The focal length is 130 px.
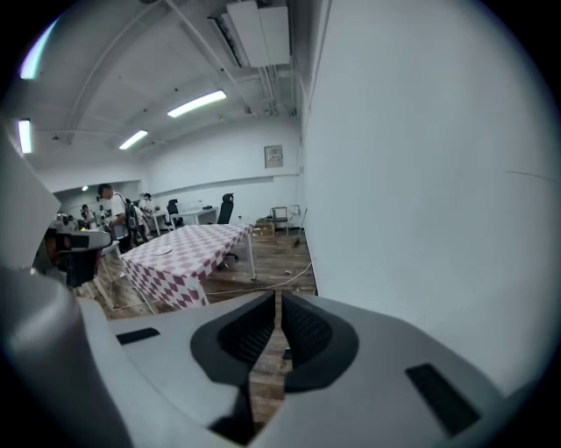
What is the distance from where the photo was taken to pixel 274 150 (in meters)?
2.973

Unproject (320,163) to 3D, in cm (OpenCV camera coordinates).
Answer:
(37.9, -60.7, 114.8)

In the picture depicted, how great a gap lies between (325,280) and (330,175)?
0.816m

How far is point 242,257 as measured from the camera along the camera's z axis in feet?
7.357

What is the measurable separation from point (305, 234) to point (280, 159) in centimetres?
190.9

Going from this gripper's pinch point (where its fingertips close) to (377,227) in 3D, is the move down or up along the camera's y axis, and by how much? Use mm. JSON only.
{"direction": "up", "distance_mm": 52}

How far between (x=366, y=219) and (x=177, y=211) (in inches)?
161.42

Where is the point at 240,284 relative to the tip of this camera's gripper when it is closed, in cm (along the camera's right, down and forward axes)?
(-49.4, 67.7, 146.4)

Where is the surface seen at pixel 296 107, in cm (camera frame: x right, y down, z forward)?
(37.2, -270.6, 235.6)

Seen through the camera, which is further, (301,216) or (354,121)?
(301,216)

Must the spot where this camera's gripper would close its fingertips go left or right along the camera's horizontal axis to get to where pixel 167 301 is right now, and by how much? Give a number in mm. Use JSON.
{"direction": "left", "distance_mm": 822}

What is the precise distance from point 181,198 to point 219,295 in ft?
12.220

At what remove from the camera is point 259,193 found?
11.035ft

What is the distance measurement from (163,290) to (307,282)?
1.465 metres

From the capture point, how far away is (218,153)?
3070 mm

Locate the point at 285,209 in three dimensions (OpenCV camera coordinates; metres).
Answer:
(0.127, -0.440, 3.223)

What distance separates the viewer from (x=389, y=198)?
30.1cm

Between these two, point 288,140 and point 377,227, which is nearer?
point 377,227

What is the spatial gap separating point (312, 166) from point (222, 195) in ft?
9.076

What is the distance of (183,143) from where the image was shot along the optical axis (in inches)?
118.13

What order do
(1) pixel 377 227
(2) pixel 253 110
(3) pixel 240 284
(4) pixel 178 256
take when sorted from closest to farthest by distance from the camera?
(1) pixel 377 227
(4) pixel 178 256
(3) pixel 240 284
(2) pixel 253 110

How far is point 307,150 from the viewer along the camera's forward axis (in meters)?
2.043

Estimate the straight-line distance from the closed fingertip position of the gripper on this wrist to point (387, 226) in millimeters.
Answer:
383

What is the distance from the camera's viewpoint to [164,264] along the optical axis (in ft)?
2.220

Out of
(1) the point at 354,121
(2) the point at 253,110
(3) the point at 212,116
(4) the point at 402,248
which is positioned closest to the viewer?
(4) the point at 402,248

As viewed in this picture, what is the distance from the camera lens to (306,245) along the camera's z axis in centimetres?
257.7

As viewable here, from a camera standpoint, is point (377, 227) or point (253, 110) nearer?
point (377, 227)
